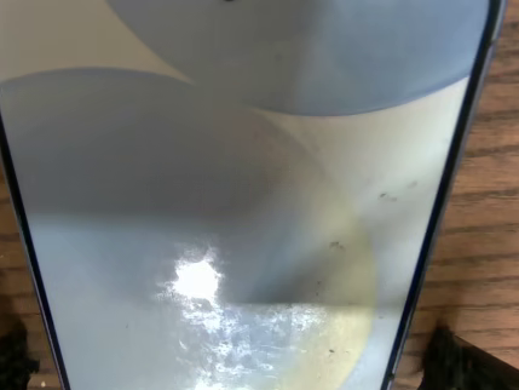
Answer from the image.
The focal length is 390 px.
The alignment correction needed for the phone in the end effector's frame is 0.4 centimeters right and 5.6 centimeters up.
Along the camera's viewing axis, the phone is 6.5 centimeters out.
